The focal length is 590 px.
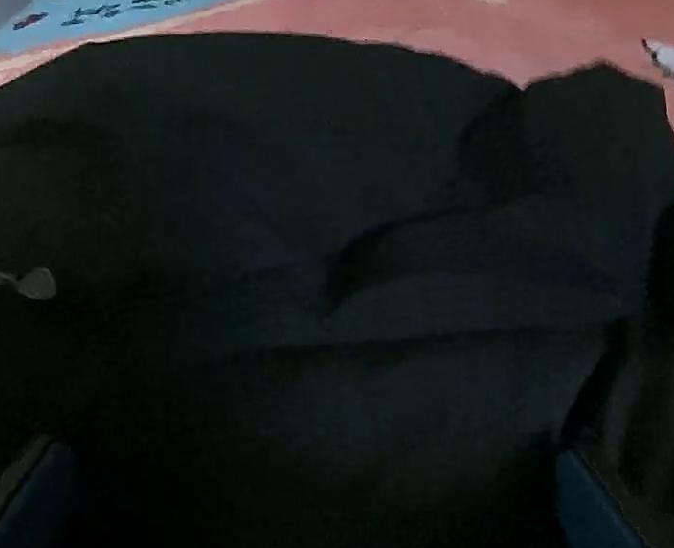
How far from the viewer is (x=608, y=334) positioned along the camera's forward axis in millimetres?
142

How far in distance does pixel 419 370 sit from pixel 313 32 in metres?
0.517

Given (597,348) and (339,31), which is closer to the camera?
(597,348)

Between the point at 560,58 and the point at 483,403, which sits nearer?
the point at 483,403

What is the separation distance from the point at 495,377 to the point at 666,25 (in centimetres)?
54.9

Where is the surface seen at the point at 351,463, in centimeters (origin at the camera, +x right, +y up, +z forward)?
(0.3, -4.0, 12.0)

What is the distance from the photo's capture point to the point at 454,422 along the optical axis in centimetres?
12.6

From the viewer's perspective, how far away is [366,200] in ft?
0.558

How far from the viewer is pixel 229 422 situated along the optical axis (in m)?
0.125

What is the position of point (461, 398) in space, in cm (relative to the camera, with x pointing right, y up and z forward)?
(2.8, -2.8, 13.0)

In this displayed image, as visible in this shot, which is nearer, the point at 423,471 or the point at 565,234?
the point at 423,471

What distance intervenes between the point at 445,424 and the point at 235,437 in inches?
1.81

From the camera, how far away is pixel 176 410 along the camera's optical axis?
126 millimetres

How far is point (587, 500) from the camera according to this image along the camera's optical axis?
3.80 inches

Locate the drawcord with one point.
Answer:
(38, 284)

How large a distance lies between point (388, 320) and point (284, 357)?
0.088 ft

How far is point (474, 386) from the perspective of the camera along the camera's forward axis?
0.430ft

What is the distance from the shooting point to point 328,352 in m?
0.137
